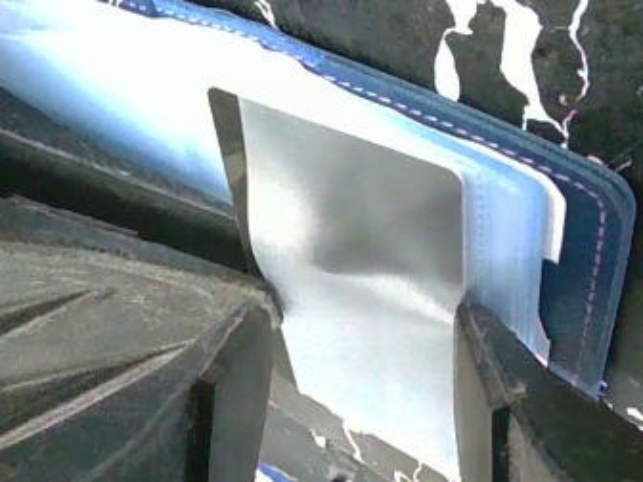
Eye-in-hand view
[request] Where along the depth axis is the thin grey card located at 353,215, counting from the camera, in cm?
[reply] 15.0
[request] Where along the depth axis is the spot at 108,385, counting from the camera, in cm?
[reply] 18.1
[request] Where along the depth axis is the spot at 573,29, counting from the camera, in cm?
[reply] 10.3
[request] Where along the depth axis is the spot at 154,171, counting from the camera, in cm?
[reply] 17.8
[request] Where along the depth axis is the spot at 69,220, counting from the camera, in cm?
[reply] 16.3
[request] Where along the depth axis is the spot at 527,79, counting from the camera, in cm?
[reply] 11.4
